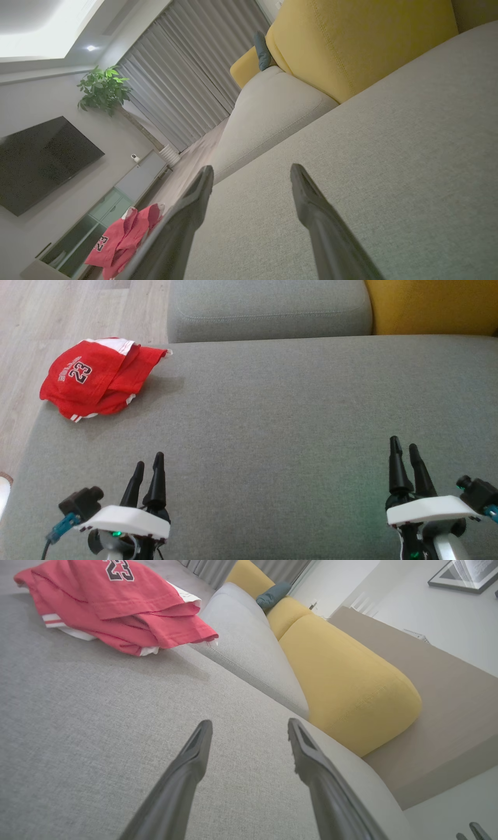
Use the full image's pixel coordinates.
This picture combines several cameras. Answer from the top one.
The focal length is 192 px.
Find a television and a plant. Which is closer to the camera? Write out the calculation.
Television: at (42, 159), depth ≈ 206.8 cm
Plant: at (103, 87), depth ≈ 294.5 cm
Comparison: 206.8 < 294.5
Answer: television
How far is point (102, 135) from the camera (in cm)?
295.4
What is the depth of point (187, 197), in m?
0.08
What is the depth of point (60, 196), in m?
2.11
